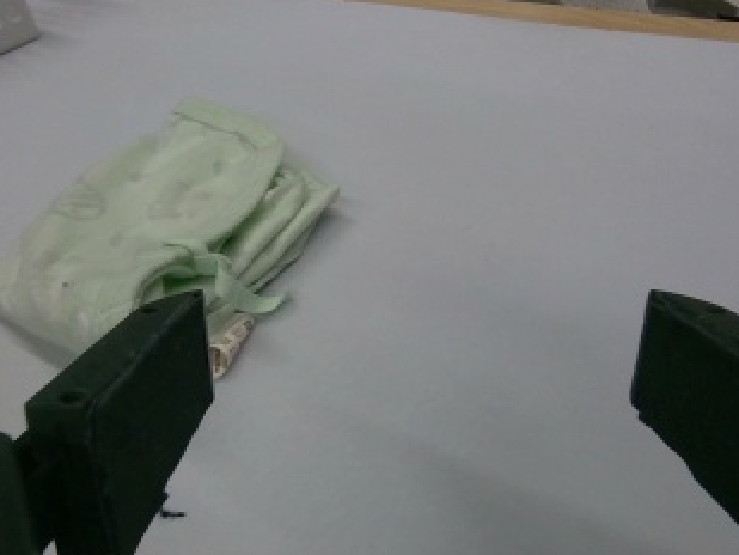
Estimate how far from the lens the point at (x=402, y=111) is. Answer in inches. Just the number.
11.1

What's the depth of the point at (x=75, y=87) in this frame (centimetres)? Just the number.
34.2

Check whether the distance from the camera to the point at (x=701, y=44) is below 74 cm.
yes

